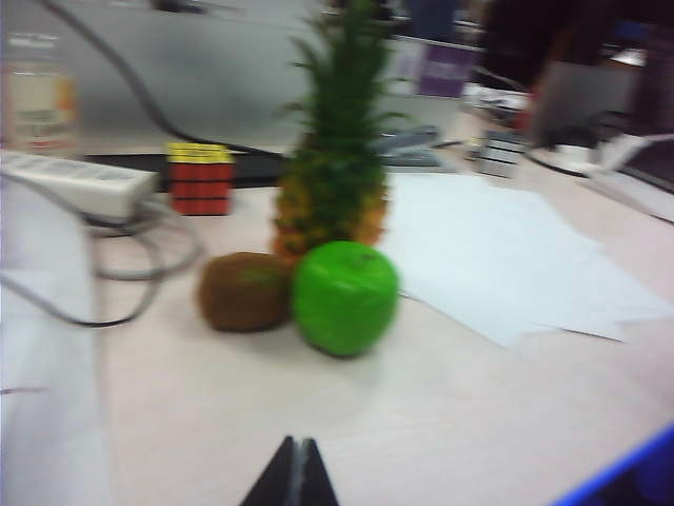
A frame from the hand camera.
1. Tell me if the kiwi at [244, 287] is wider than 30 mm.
yes
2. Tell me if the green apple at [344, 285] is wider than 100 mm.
no
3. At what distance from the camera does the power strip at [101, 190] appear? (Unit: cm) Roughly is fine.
about 42 cm
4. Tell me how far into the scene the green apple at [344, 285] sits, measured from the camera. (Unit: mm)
about 315 mm
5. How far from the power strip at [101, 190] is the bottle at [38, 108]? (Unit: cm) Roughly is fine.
about 13 cm
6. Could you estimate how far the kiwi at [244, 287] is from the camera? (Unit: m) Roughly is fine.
about 0.33 m
